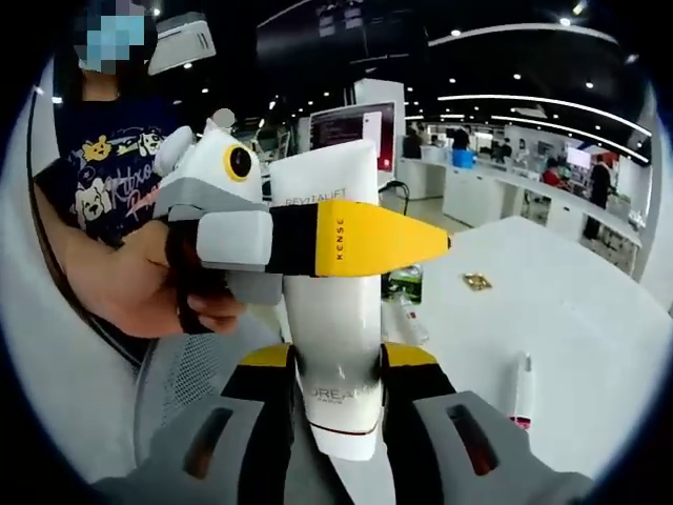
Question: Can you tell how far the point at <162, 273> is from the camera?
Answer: 108 mm

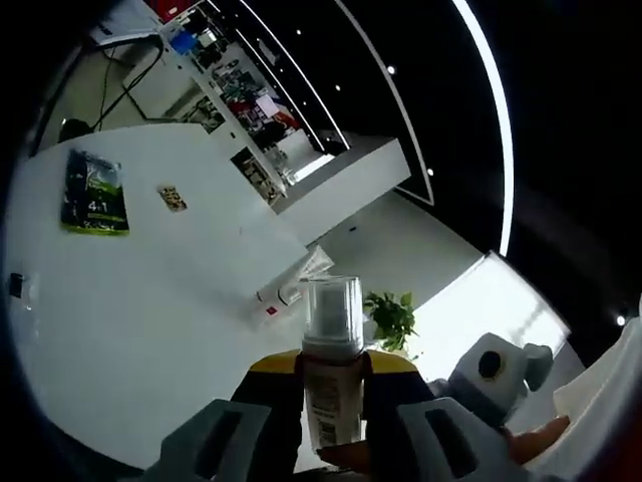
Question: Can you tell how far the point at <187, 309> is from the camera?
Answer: 233 mm

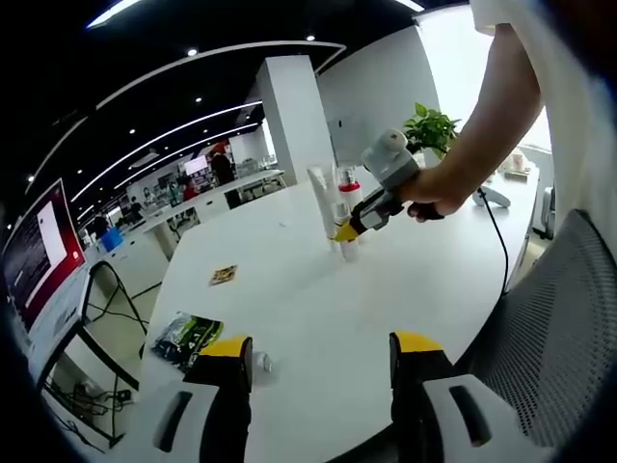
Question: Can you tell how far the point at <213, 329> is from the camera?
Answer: 288 mm

